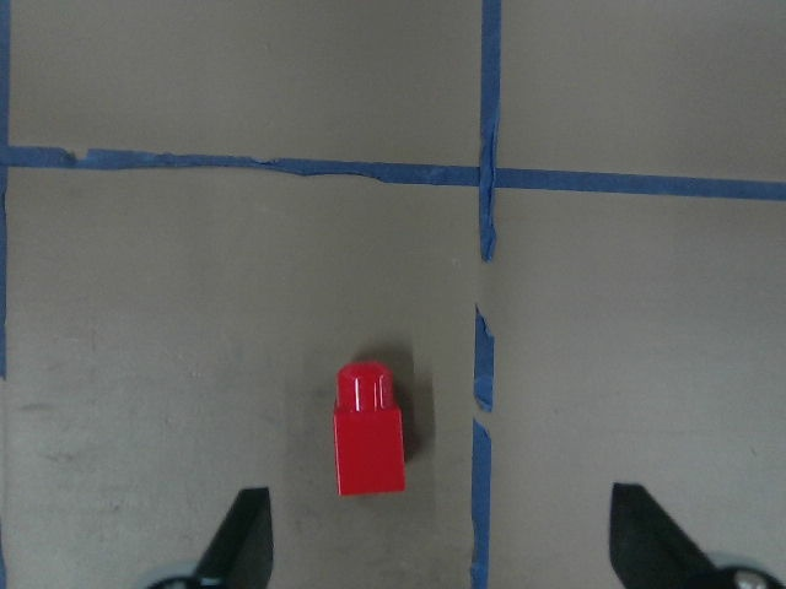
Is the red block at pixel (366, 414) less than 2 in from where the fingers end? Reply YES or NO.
NO
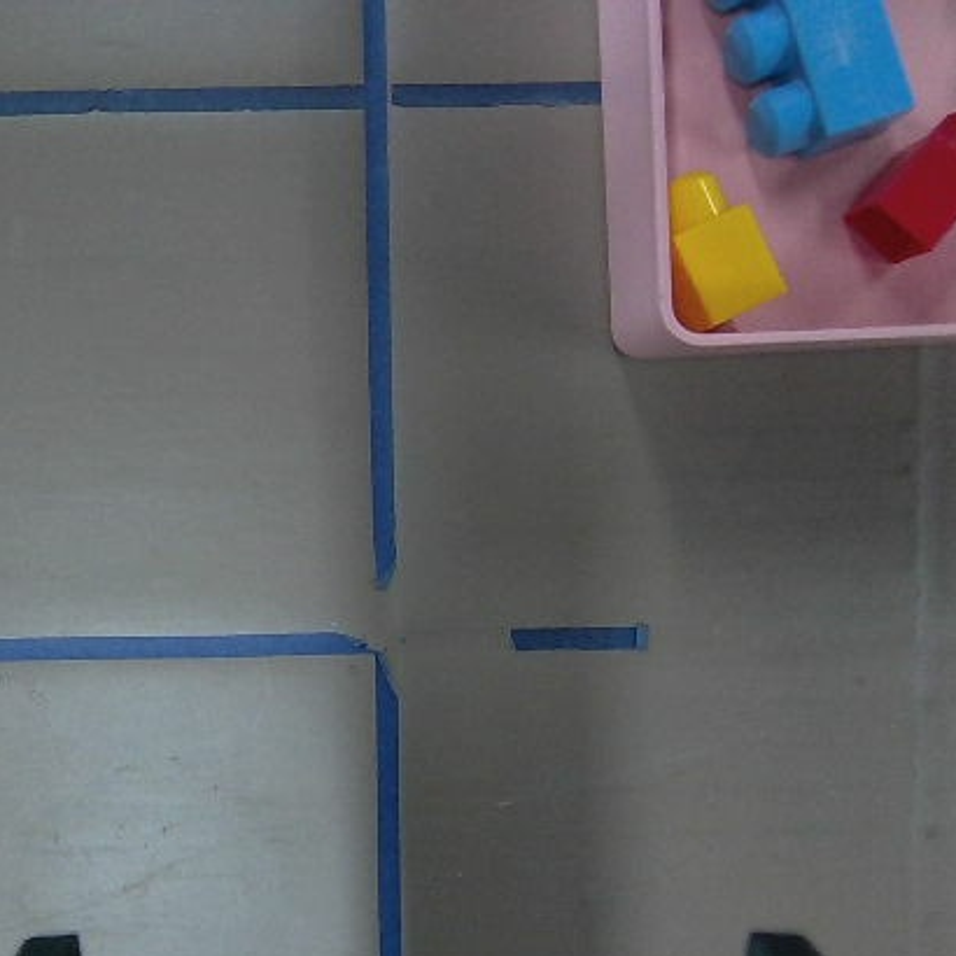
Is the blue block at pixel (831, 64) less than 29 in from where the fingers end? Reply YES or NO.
YES
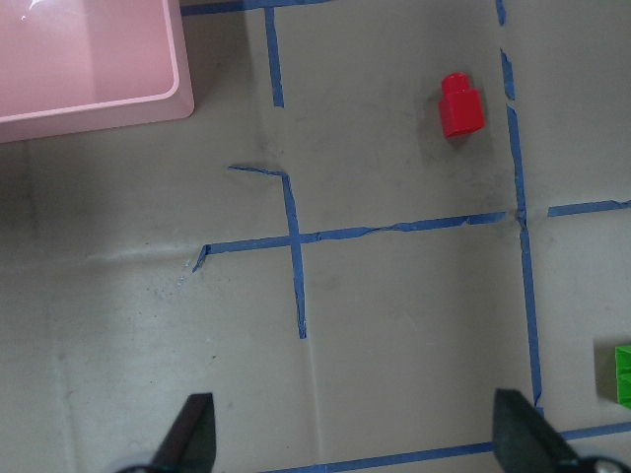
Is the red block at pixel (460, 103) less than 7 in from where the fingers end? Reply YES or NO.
NO
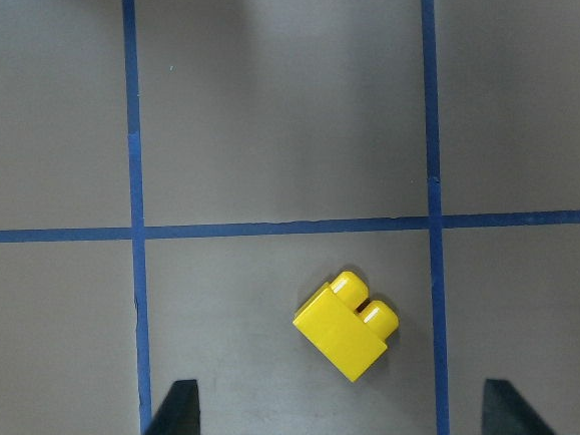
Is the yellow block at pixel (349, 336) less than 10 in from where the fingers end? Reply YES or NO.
YES
